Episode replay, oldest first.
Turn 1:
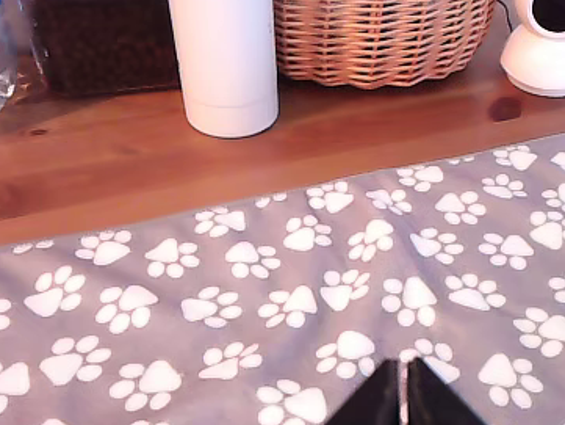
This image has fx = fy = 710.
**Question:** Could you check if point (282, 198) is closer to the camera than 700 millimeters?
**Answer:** yes

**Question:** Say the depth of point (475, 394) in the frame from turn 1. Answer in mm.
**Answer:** about 343 millimeters

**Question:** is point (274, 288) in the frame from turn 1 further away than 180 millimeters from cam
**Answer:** yes

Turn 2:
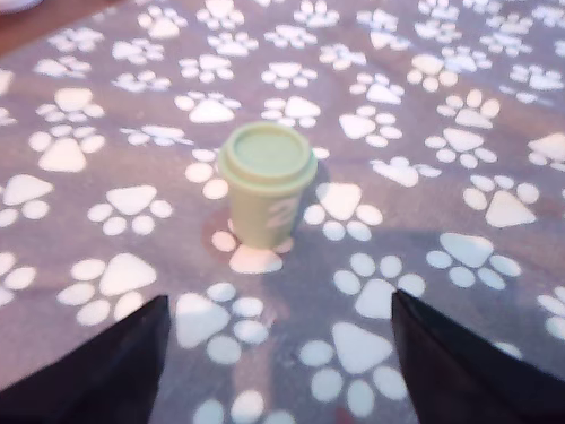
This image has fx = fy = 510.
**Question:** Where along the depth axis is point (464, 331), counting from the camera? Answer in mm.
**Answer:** about 108 millimeters

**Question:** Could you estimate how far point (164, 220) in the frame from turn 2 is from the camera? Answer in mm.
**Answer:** about 209 millimeters

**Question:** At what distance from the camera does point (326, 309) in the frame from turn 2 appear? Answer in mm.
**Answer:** about 187 millimeters

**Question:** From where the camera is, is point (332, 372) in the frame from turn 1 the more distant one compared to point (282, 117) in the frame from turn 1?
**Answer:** no

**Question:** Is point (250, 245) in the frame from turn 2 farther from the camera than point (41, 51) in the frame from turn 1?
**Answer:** no

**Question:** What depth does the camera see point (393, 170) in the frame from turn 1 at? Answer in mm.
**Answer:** about 487 millimeters

